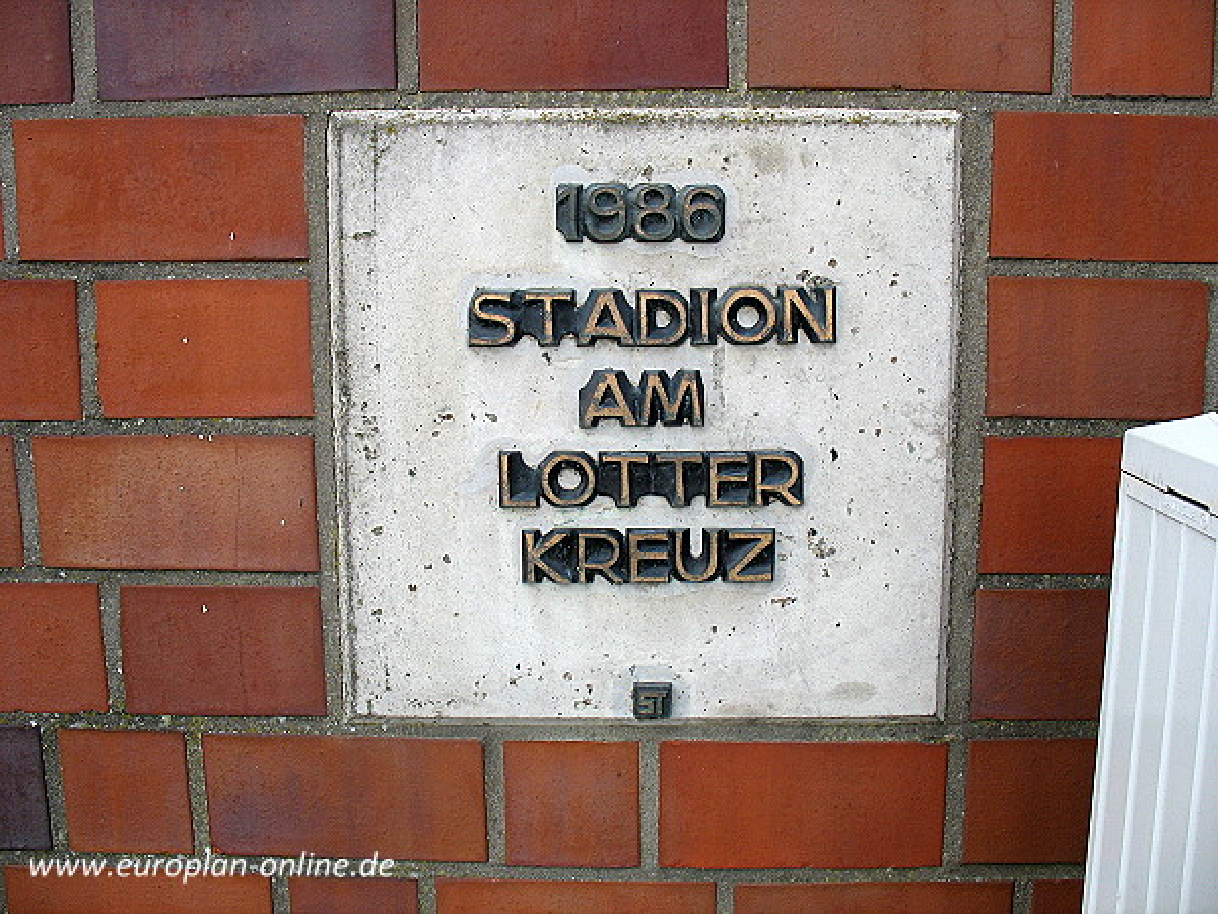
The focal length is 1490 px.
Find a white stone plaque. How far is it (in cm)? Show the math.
Pixel: (530, 409)
Endpoints: (335, 433), (951, 384)
Apparent span = sqrt((951 - 335)**2 + (433 - 384)**2) = 618 px
Real span ~ 50.9 cm
Distance = focal length * real span / apparent span = 1490 * 50.9 / 618 = 122.7 cm
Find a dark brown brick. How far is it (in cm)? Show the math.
Pixel: (161, 187)
Endpoints: (17, 187), (303, 189)
Apparent span = sqrt((303 - 17)**2 + (189 - 187)**2) = 286 px
Real span ~ 23.6 cm
Distance = focal length * real span / apparent span = 1490 * 23.6 / 286 = 123.0 cm
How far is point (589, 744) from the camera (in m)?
1.265
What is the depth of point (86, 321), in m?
1.240
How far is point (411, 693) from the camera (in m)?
1.262
